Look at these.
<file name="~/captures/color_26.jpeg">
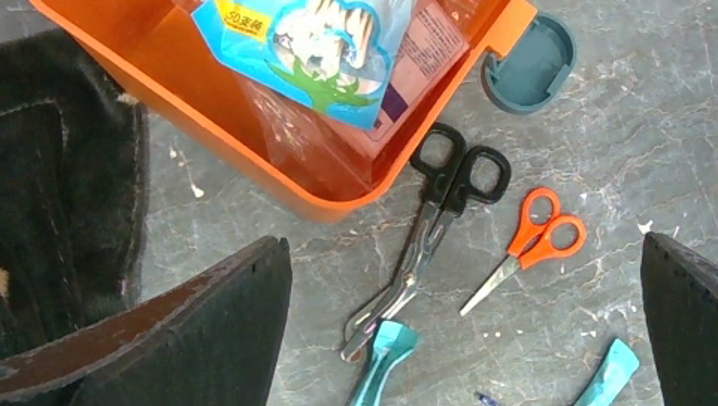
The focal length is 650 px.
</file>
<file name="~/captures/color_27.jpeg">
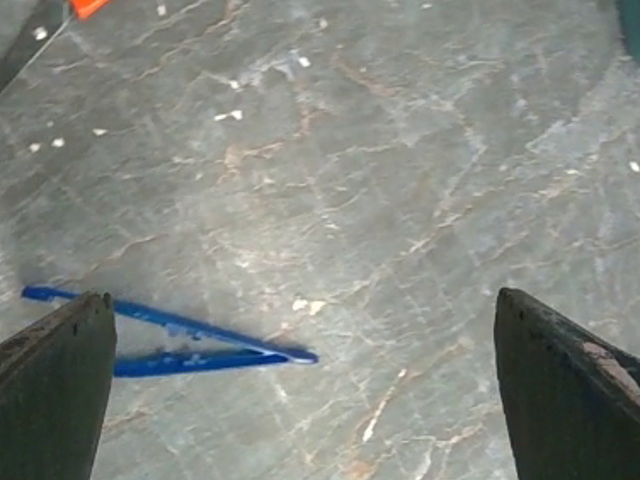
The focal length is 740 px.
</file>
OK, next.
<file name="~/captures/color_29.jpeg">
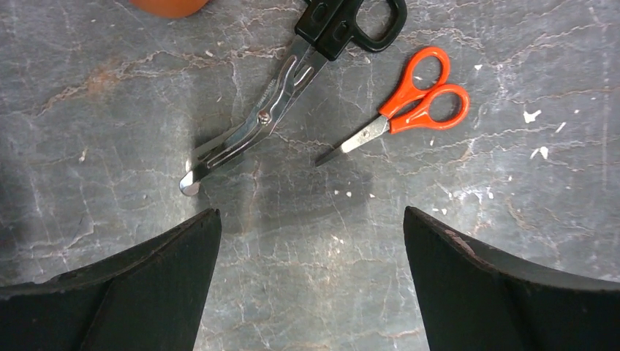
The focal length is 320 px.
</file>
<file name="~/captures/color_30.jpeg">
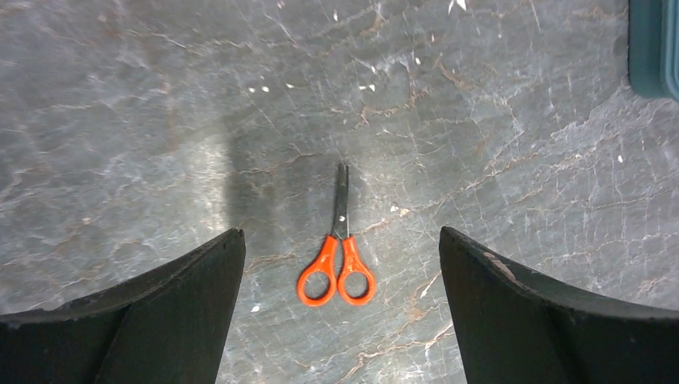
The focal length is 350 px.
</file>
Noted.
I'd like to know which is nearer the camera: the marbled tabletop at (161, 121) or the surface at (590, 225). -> The marbled tabletop at (161, 121).
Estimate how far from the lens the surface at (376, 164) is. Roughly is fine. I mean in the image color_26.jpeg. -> Approximately 33 centimetres.
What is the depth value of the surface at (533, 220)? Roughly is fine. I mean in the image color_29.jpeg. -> Approximately 20 centimetres.
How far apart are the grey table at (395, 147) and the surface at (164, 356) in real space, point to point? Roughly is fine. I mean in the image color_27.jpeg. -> Approximately 12 centimetres.
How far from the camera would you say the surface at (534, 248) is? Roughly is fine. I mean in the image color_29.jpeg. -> Approximately 21 centimetres.
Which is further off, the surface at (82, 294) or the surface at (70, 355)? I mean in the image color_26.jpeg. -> The surface at (82, 294).
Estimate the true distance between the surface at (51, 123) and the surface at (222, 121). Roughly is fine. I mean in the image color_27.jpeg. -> Approximately 6 centimetres.
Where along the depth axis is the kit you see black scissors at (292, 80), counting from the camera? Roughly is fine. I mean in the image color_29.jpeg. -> Approximately 16 centimetres.
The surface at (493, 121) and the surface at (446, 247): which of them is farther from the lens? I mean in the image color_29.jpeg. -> The surface at (493, 121).
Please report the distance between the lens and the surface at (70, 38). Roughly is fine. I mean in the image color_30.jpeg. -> Approximately 17 centimetres.
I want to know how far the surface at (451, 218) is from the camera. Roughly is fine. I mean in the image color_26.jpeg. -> Approximately 37 centimetres.
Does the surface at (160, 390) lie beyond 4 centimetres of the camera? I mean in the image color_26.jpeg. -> Yep.
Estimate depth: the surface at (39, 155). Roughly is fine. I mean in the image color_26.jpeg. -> Approximately 34 centimetres.
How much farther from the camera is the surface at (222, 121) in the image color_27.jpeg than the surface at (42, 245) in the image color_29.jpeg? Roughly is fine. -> 10 centimetres.
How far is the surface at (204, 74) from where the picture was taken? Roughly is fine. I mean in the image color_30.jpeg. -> Approximately 18 centimetres.
